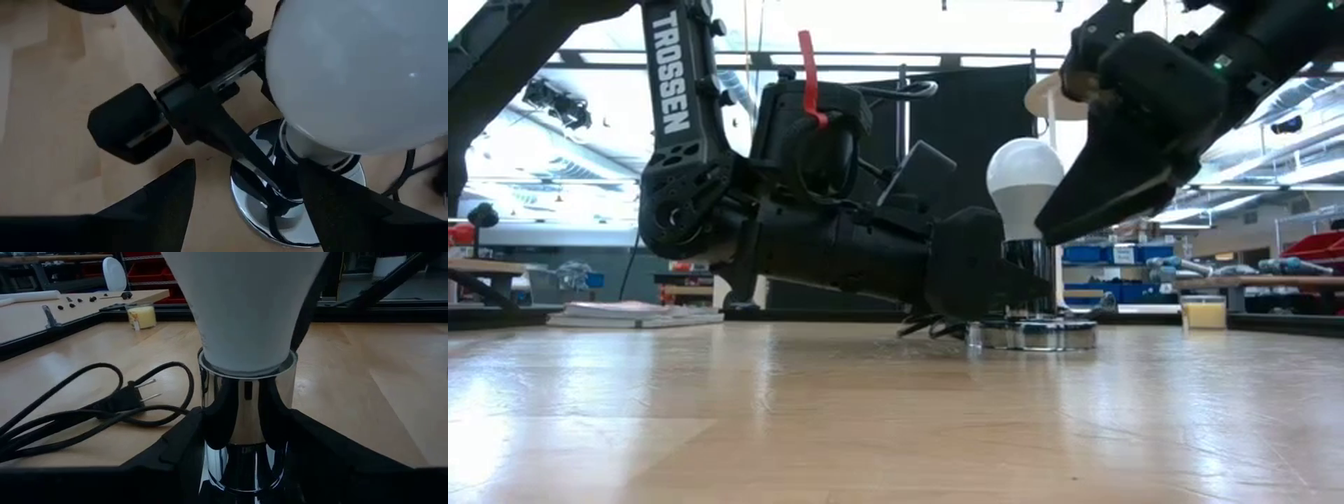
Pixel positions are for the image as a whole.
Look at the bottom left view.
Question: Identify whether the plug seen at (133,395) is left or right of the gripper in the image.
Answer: left

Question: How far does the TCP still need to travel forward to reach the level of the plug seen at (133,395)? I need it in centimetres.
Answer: roughly 8.1 centimetres

